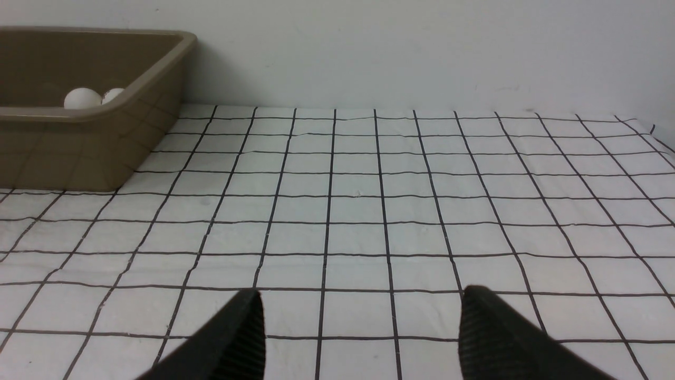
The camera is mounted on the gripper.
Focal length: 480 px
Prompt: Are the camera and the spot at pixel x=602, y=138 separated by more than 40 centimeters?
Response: yes

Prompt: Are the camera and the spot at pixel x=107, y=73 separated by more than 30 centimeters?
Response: yes

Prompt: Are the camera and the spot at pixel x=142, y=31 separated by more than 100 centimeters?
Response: no

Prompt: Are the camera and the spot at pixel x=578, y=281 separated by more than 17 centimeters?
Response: yes

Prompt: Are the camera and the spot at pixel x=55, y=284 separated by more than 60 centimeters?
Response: no

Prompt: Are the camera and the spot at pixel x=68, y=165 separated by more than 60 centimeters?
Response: no

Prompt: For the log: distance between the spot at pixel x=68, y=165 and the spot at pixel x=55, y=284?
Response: 11.9 centimeters

